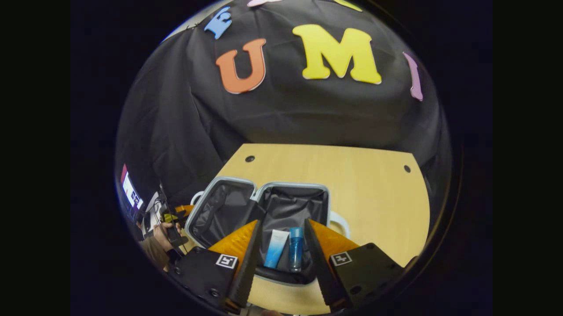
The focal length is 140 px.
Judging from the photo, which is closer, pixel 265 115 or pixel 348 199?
pixel 348 199

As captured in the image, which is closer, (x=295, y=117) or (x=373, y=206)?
(x=373, y=206)

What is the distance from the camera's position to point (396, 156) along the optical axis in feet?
1.67

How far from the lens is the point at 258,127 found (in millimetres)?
723

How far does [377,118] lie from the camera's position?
1.788ft

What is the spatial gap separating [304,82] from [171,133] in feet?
2.64

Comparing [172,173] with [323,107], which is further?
[172,173]

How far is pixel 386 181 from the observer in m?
0.43

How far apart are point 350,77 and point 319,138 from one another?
39.2 centimetres

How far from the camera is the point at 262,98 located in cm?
61.3

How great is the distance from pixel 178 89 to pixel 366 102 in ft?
3.10

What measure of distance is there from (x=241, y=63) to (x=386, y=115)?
29.17 inches

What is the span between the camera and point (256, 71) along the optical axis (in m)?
0.51

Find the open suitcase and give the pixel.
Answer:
(228, 210)

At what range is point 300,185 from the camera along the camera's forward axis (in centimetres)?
42.9

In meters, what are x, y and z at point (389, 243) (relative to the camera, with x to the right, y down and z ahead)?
(0.323, 0.243, 0.276)

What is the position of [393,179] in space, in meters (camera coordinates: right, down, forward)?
(0.442, 0.035, 0.430)

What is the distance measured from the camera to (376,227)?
1.072 ft
